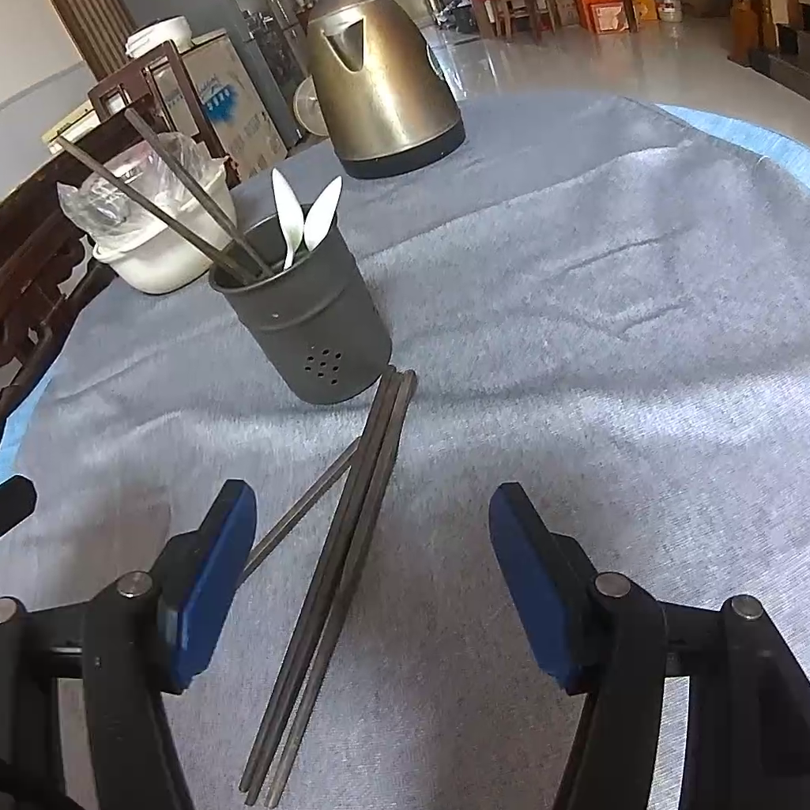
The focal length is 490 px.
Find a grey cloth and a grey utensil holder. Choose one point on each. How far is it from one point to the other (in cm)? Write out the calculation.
Grey cloth: at (634, 325), depth ~ 25.9 cm
Grey utensil holder: at (314, 318), depth ~ 26.4 cm
Difference in the image plane ~ 18.9 cm
Depth difference = 26.4 - 25.9 = 0.5 cm
Distance = sqrt(difference in the image plane**2 + depth difference**2) = sqrt(18.9**2 + 0.5**2) = 18.9 cm
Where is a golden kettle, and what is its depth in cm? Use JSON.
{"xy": [389, 107], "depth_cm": 46.4}
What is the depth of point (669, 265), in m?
0.277
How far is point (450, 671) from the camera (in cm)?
17.2
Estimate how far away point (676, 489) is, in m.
0.187
